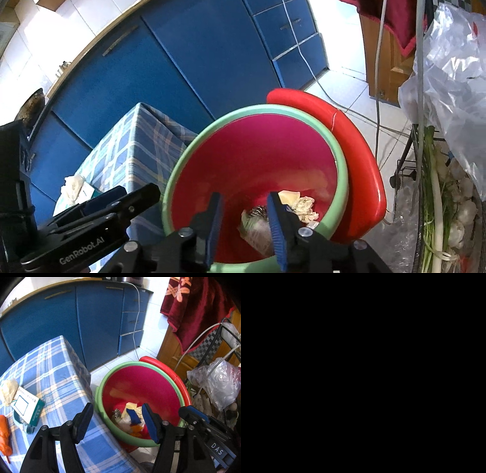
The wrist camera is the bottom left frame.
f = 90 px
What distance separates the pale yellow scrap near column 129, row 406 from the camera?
0.426 metres.
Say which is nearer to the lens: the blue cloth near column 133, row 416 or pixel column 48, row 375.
Pixel column 48, row 375.
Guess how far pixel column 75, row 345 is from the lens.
0.558 metres.
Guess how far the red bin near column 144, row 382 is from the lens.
0.338 metres.
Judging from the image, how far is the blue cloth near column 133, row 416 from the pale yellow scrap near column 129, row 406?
0.064 metres.
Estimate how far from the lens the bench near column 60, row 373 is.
0.163 metres.
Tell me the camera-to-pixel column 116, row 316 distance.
0.612 metres.
